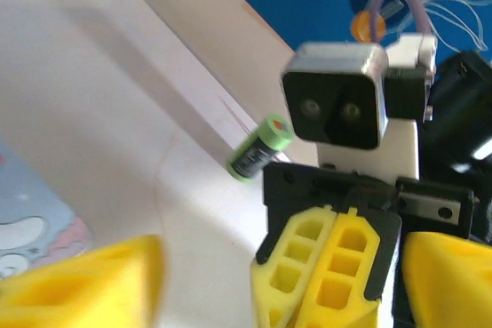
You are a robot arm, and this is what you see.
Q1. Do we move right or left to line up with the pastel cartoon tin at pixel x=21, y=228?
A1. Left for the pastel cartoon tin at pixel x=21, y=228.

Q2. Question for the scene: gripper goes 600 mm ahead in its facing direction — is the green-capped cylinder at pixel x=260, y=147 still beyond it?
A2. No

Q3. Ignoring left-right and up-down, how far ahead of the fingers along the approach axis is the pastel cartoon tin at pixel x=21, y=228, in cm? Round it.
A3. It's 11 cm.

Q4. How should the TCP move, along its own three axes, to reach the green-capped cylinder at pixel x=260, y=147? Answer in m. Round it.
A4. Go 0.04 m to the left, 0.18 m down and 0.36 m forward.

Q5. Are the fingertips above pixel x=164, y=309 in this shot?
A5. Yes.

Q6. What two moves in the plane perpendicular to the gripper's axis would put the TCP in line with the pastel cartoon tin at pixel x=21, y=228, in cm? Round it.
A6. In the gripper's frame, pointing the fingers straight at the pastel cartoon tin at pixel x=21, y=228 calls for a shift of 18 cm to the left and 10 cm down.

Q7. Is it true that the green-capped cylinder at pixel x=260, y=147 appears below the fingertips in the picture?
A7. No.

